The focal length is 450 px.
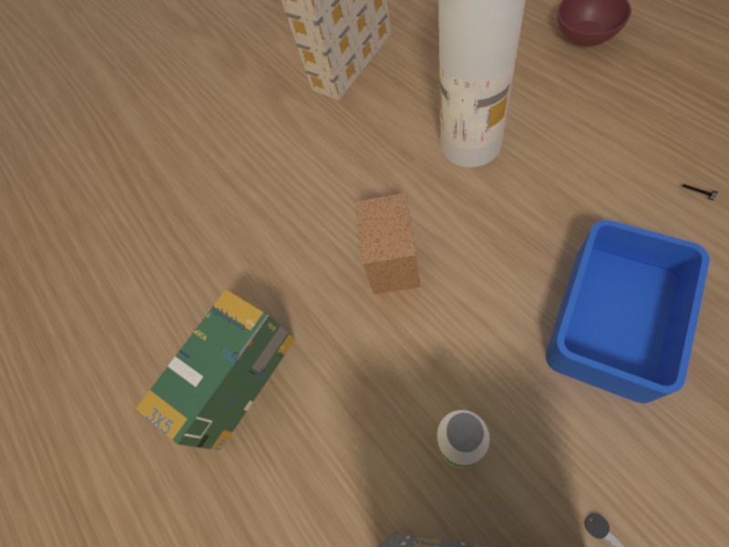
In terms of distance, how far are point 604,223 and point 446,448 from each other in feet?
1.03

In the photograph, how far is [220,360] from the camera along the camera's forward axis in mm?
487

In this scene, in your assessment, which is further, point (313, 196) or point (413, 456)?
point (313, 196)

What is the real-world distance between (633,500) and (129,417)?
0.59 meters

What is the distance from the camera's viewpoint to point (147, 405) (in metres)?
0.48

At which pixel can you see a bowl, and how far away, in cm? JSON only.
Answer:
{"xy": [592, 20], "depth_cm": 72.6}

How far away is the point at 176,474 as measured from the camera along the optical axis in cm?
54.1

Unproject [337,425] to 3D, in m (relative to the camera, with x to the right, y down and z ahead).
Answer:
(-0.032, 0.179, 0.535)

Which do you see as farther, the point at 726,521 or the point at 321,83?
the point at 321,83

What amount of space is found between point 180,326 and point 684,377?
0.59 m

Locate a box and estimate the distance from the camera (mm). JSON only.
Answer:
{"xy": [216, 374], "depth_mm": 481}

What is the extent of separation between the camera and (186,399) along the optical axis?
1.557ft

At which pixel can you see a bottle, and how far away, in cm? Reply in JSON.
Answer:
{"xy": [462, 438], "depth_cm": 37.0}

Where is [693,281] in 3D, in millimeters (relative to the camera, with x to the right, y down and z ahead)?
(353, 8, 486)

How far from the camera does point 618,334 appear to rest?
52.3 centimetres

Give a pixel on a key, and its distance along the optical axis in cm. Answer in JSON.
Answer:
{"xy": [600, 529], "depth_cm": 44.9}

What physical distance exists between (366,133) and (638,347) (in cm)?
47.4

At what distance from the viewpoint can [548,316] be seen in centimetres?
54.8

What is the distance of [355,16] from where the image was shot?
690mm

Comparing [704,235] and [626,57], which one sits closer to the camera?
[704,235]

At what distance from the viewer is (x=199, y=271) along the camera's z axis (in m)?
0.66
